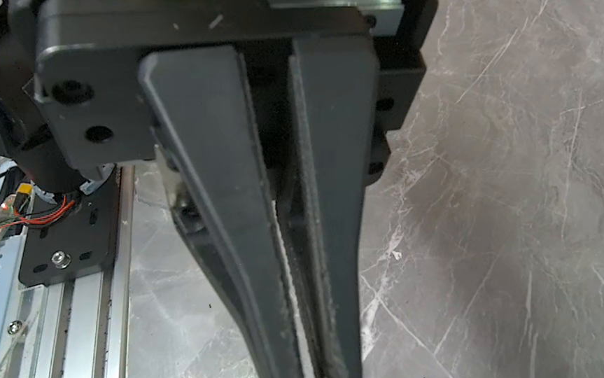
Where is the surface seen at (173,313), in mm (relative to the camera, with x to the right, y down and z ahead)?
(-89, 83, 343)

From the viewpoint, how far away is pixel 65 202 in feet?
1.33

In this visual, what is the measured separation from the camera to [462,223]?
34.1 centimetres

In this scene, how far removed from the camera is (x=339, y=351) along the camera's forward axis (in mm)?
94

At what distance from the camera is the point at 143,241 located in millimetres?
387

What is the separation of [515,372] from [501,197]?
125 millimetres

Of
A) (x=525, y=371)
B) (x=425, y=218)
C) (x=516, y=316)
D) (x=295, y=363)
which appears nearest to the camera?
(x=295, y=363)

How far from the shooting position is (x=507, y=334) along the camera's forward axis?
0.946 ft

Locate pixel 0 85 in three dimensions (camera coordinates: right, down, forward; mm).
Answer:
(-187, -60, 314)

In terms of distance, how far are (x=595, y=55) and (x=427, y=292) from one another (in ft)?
0.93

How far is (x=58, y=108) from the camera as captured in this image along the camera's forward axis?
110mm

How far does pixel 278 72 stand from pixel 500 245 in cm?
26.6

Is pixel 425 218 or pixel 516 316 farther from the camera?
pixel 425 218

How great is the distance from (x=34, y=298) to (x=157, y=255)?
3.65 inches

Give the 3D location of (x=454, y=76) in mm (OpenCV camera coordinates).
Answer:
(146, -99, 435)

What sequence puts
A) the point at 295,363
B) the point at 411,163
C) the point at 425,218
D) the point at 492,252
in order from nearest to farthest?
the point at 295,363 < the point at 492,252 < the point at 425,218 < the point at 411,163

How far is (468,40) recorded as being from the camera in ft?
1.52

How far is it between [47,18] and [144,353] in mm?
271

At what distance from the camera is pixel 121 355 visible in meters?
0.33

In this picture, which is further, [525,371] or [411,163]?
[411,163]

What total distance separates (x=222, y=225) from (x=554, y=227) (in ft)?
1.00

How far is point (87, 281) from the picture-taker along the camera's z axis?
1.228 ft
